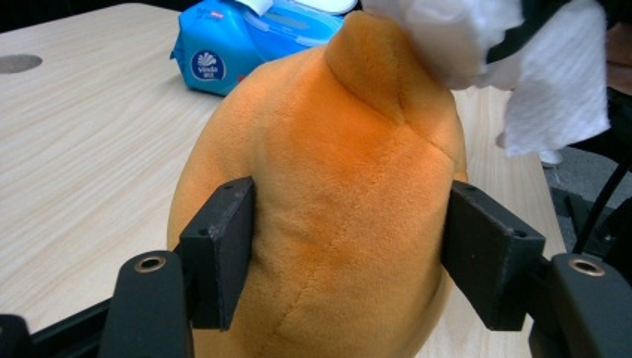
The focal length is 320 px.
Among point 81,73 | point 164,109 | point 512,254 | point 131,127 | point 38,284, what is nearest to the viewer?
point 512,254

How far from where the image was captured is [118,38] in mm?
402

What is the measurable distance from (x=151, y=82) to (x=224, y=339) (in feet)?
1.016

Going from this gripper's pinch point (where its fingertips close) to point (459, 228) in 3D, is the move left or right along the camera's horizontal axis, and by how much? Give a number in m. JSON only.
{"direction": "right", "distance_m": 0.028}

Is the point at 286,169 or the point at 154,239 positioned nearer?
the point at 286,169

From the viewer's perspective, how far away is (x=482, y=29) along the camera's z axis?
64mm

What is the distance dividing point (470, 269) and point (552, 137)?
5.3cm

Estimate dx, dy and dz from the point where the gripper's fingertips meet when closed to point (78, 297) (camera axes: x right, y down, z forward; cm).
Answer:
(-12.6, 5.1, 4.4)

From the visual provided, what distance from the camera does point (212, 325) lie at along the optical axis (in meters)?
0.070

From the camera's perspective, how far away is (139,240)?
18.5 cm

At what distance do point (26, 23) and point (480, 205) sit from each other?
6.862 feet

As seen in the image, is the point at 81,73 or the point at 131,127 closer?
the point at 131,127

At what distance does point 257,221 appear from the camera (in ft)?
0.291

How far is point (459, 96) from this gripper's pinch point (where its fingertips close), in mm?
314

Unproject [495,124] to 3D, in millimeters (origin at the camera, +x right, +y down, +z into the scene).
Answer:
(184, -56, 329)

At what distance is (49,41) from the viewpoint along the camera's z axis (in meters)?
0.375

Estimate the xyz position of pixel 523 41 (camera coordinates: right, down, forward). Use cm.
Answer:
(4.9, -3.2, 7.5)

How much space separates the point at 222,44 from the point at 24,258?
206 mm

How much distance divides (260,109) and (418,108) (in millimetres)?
42

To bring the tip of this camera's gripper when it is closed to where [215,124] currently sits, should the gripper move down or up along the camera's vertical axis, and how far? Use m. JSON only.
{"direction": "up", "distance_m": 0.024}

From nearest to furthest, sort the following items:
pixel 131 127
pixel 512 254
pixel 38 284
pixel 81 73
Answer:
pixel 512 254
pixel 38 284
pixel 131 127
pixel 81 73

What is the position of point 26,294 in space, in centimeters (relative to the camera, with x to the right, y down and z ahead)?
(-14.1, 5.6, 15.6)

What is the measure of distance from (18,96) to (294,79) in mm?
325

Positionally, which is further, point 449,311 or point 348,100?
point 449,311

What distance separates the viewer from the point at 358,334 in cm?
7.8

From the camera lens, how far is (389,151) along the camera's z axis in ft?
0.262

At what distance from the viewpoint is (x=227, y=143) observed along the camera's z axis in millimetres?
95
